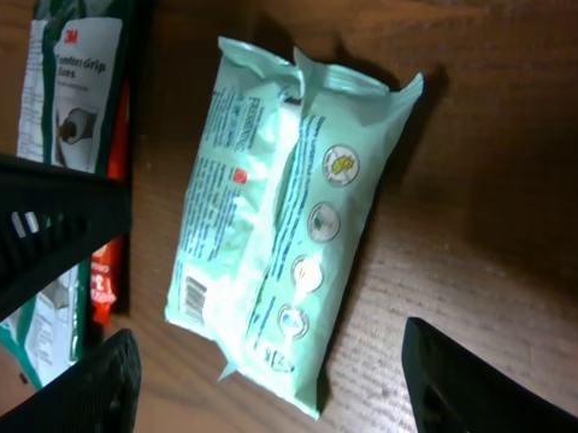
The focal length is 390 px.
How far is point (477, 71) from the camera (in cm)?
11.8
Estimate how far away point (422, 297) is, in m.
0.129
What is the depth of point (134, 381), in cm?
9.1
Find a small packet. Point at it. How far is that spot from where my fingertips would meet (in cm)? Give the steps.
Where the fingertips would meet: at (260, 358), depth ~ 9.5 cm
Small packet: at (354, 112), depth ~ 12.3 cm
Forward = object depth - fingertip depth = 12.3 - 9.5 = 2.8 cm
Right of the fingertips ~ 3.0 cm
Down from the fingertips ~ -6.7 cm
Straight-line distance = sqrt(forward**2 + right**2 + down**2) = sqrt(2.8**2 + 3.0**2 + (-6.7)**2) = 7.9 cm
